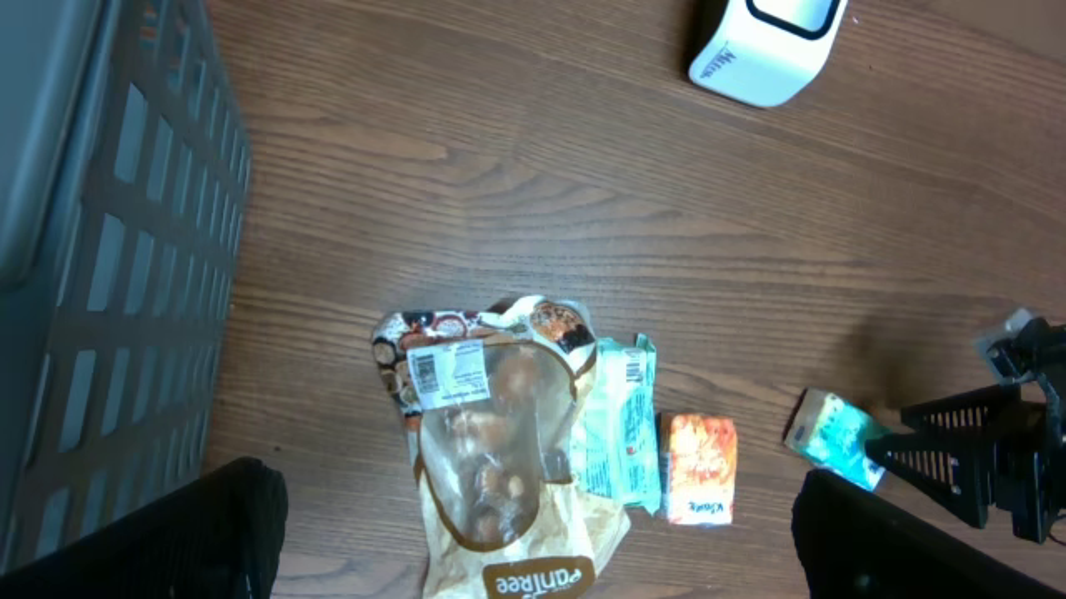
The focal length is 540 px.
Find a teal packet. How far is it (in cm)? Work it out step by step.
Pixel: (612, 435)
Edge pixels: (610, 339), (616, 497)
Span in the image = sqrt((616 - 610)**2 + (497 - 339)**2) = 158 px
Physical span ~ 10.7 cm
Distance from the camera = focal length * physical span / span in the image = 540 * 10.7 / 158 = 36.6 cm
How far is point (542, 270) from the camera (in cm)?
39.5
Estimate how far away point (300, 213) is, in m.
0.356
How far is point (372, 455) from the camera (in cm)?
35.7
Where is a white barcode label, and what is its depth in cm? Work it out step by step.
Pixel: (450, 380)
Edge pixels: (412, 380), (485, 369)
Span in the image = sqrt((485 - 412)**2 + (380 - 369)**2) = 74 px
Physical span ~ 4.8 cm
Distance from the camera = focal length * physical span / span in the image = 540 * 4.8 / 74 = 35.0 cm
